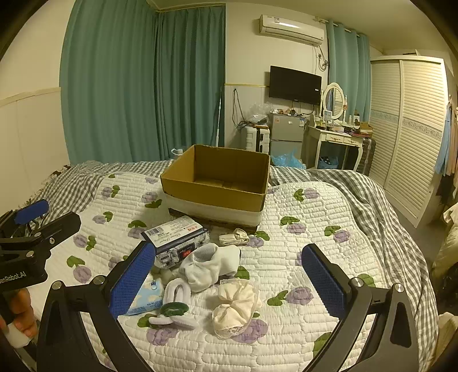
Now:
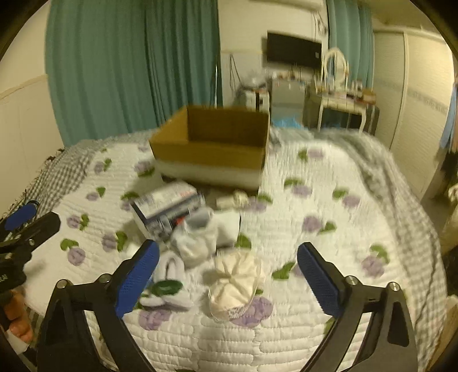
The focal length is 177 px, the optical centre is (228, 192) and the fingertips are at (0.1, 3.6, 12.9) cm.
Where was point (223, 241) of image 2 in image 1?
[225, 272]
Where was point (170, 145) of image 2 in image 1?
[179, 182]
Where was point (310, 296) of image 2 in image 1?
[300, 319]
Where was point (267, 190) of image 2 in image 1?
[265, 227]
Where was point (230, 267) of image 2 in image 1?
[231, 294]
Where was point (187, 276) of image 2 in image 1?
[192, 301]
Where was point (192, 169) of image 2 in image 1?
[197, 205]
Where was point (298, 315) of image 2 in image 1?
[290, 334]
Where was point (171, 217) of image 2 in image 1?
[179, 248]
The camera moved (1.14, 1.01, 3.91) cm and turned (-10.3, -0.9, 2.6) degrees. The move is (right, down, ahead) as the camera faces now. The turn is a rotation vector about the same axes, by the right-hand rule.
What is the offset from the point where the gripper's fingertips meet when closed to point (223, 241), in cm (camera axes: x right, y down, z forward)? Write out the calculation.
In image 1: (225, 272)
Lens distortion: small
Corrected for the turn = (225, 272) rotated by (10.3, 0.9, -2.6) degrees = (231, 236)
Disparity in x = 231 − 223 = 8 px, too small to triangulate
Depth by eye ≈ 25.3 cm
Right of the camera ≈ -0.7 cm
Down from the camera ≈ 7.2 cm
From the fingertips = (right, down, depth) − fingertips = (-0.7, 7.2, 25.3) − (0.1, 3.6, 12.9) = (-0.8, 3.6, 12.4) cm
If I closed now, would that point be between the fingertips? no
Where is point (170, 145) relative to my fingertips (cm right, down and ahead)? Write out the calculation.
In image 1: (179, 182)
Lens distortion: too large to triangulate
Depth by eye ≈ 29.8 cm
Right of the camera ≈ -10.4 cm
Down from the camera ≈ -8.3 cm
From the fingertips = (right, down, depth) − fingertips = (-10.4, -8.3, 29.8) − (0.1, 3.6, 12.9) = (-10.5, -11.9, 16.9) cm
If I closed now, would that point be between the fingertips? no
